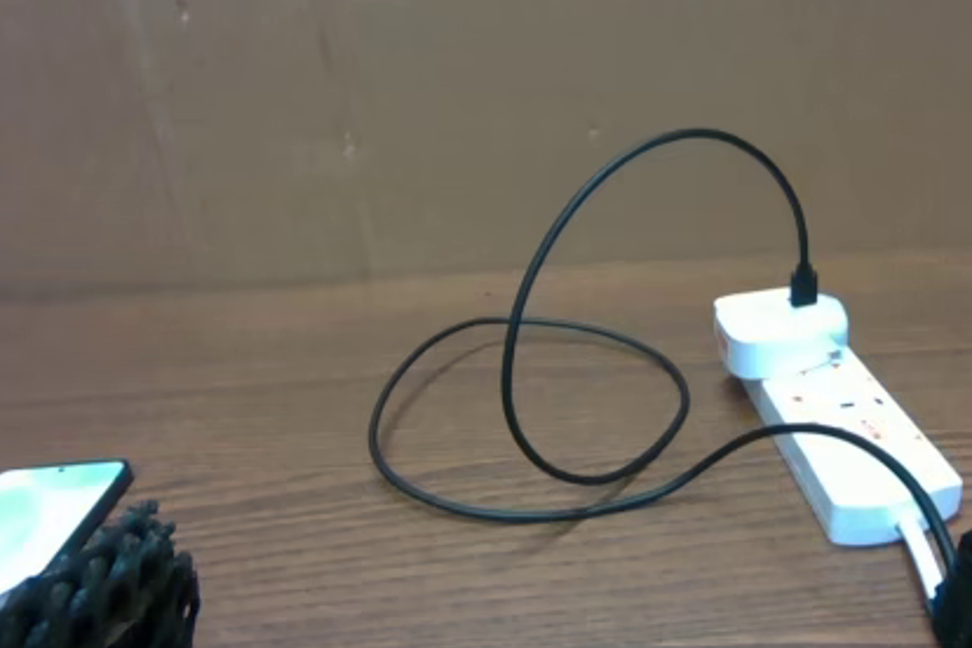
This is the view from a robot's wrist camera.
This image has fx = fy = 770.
[request] Tell me if the phone at (36, 510) is further right than the fingers.
(A) Yes (B) No
[reply] B
[request] How far away does the phone at (36, 510) sit from the point where this was shot?
(A) 0.093 metres (B) 0.382 metres (C) 0.188 metres
[reply] B
